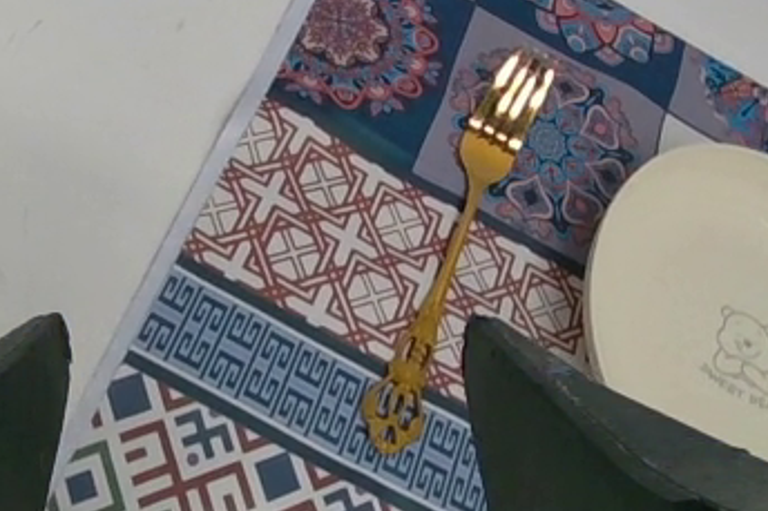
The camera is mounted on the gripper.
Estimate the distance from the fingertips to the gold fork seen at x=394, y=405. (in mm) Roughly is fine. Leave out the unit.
207
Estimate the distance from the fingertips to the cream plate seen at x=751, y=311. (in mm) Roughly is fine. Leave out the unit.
349
